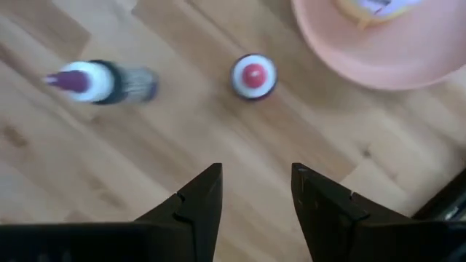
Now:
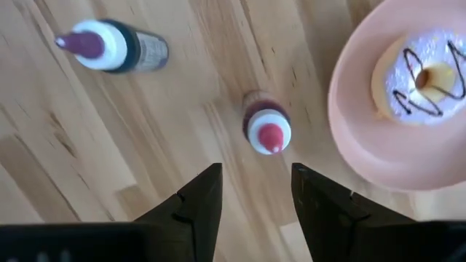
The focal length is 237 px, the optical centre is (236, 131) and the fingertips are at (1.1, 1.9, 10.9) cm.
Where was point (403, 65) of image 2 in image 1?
out of view
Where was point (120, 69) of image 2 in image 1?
[111, 97]
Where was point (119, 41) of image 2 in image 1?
[104, 74]
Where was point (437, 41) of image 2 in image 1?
out of view
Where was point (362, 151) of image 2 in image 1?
[370, 68]
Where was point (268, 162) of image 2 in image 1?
[287, 126]
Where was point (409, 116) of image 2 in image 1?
[390, 5]
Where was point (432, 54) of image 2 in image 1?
out of view
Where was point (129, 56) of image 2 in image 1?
[117, 84]
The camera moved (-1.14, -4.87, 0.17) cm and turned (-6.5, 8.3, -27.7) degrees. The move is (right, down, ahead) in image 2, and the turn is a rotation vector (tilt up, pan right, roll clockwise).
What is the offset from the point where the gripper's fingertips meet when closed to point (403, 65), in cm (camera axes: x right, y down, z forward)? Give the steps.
Match in image 1: out of view, so can't triangulate
Depth ≈ 19.3 cm
Right of the camera ≈ 13.8 cm
Down from the camera ≈ -5.4 cm
From the fingertips = (right, down, depth) − fingertips = (13.8, -5.4, 19.3) − (1.1, 1.9, 10.9) = (12.7, -7.3, 8.4) cm
Would the fingertips close on that exact spot? no
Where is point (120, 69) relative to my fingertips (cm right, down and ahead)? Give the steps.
Match in image 1: (111, 97)
Lens distortion: small
Corrected for the turn = (111, 97) rotated by (6.5, -8.3, 27.7) degrees = (101, -5)
Disparity in y = -5 − 69 = -74 px
Pixels from centre = -5 − 131 = -136 px
Depth = (focal length × move down − pixels from centre × move ahead) / disparity = (237 × (-4.87) − (-136) × 0.17) / (-74) = (-1154.19 − (-23.12)) / (-74) = -1131.07 / (-74) = 15.3 cm
Right of the camera = (x − centre x) × depth / focal length = (120 − 236) × 15.3 / 237 = -7.5 cm
Down from the camera = (y − centre y) × depth / focal length = (69 − 131) × 15.3 / 237 = -4.0 cm
From the fingertips = (right, down, depth) − fingertips = (-7.5, -4.0, 15.3) − (1.1, 1.9, 10.9) = (-8.6, -5.9, 4.4) cm
Would the fingertips close on that exact spot? no
